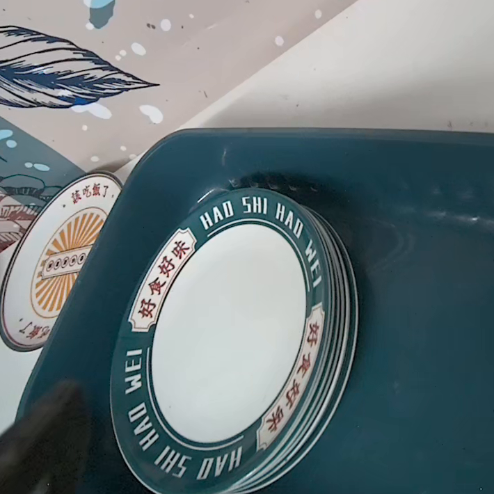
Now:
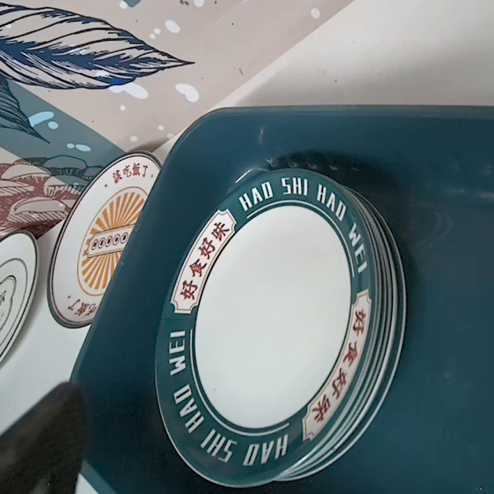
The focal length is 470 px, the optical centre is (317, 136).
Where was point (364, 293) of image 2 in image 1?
[318, 306]
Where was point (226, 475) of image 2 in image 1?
[179, 490]
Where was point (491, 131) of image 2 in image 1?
[436, 153]
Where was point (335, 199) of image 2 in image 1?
[293, 217]
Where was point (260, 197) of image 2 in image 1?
[221, 216]
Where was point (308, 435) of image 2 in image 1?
[261, 445]
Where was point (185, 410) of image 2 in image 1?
[140, 427]
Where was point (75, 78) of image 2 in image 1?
[37, 97]
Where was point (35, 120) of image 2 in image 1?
out of view
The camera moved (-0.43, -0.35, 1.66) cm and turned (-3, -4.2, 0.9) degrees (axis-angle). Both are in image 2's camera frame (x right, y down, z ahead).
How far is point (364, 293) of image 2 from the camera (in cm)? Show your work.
Match in image 1: (318, 306)
Lens distortion: small, but non-square pixels can throw off triangulation
Depth by eye ≈ 26.3 cm
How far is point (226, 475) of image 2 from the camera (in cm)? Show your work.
Match in image 1: (179, 490)
Lens distortion: small, but non-square pixels can throw off triangulation
Depth by eye ≈ 25.6 cm
